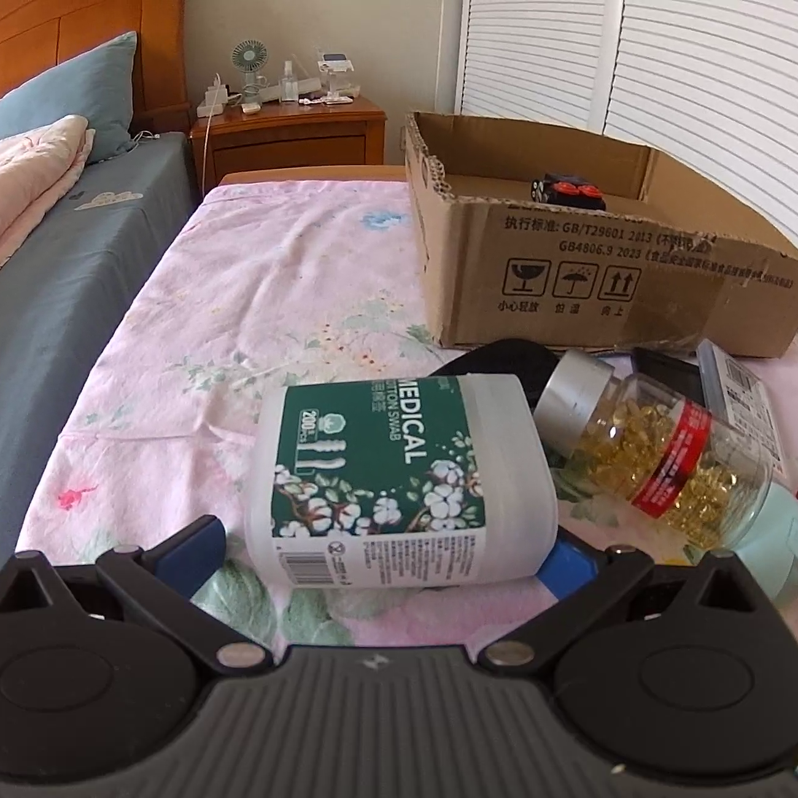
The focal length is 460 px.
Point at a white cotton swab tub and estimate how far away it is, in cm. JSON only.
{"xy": [398, 484], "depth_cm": 11.3}
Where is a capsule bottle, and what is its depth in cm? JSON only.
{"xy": [656, 454], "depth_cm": 12.8}
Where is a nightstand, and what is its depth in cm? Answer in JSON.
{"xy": [289, 128], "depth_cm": 90.2}
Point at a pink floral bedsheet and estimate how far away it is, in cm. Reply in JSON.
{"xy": [282, 288], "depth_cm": 25.3}
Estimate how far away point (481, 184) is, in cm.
35.0
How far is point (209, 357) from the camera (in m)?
0.210
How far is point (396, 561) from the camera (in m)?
0.111
